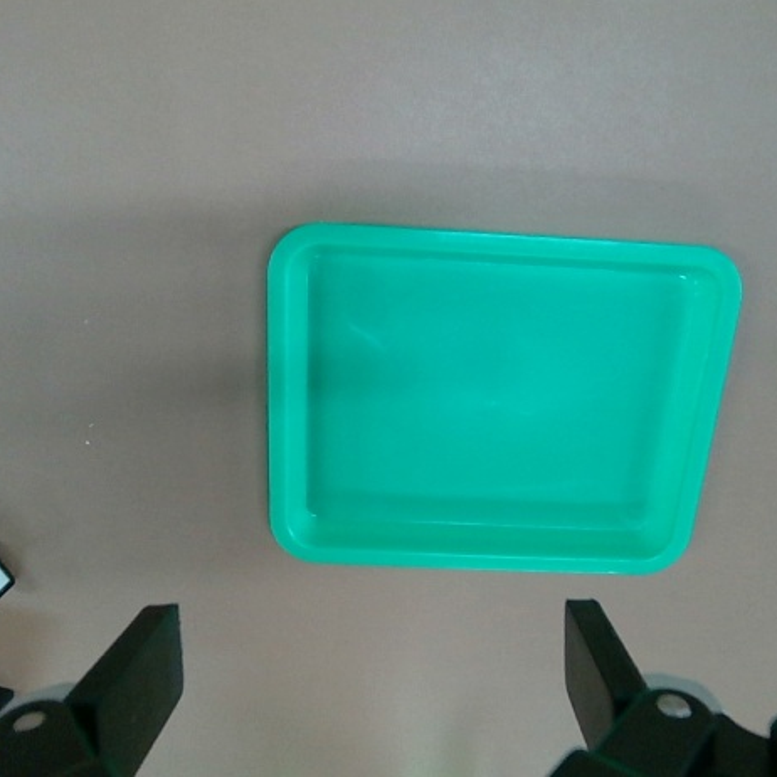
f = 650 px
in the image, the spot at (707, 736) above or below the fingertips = below
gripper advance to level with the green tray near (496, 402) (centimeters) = 34
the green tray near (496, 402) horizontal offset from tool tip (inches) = 3 to the right
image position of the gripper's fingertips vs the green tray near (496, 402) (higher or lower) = lower
